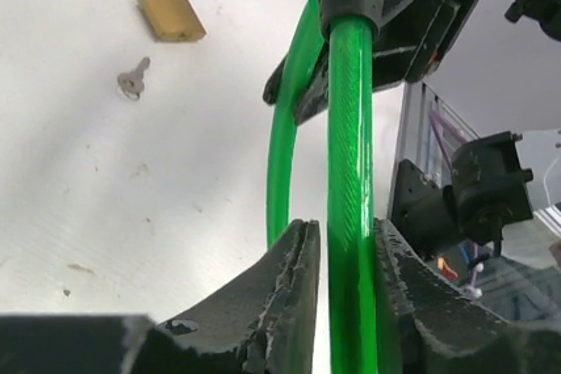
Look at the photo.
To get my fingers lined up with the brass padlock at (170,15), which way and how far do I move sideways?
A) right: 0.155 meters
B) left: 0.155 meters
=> B
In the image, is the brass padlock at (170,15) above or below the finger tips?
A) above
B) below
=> A
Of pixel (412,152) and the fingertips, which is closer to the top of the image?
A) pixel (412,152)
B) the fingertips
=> A
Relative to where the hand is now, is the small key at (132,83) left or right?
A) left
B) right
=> A
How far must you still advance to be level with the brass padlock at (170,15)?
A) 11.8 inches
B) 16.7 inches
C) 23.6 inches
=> A
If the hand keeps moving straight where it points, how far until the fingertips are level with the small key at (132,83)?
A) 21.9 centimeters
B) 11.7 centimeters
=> A
